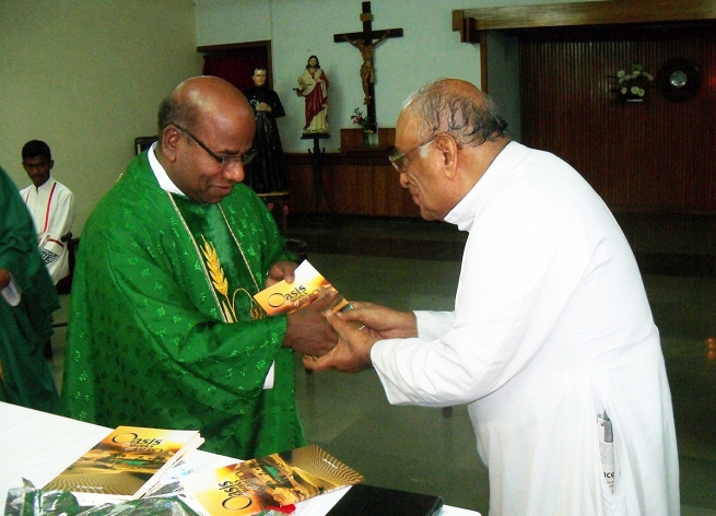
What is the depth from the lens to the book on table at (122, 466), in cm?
161.2
